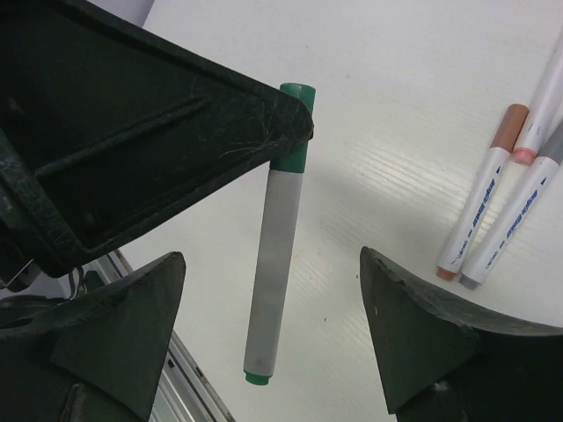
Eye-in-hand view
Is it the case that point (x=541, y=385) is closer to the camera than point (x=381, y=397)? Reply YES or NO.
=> YES
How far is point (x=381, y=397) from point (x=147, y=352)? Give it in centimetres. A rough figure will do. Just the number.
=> 20
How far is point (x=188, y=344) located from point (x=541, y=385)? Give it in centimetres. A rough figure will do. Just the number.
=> 36
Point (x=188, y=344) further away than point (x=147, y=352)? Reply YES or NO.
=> YES
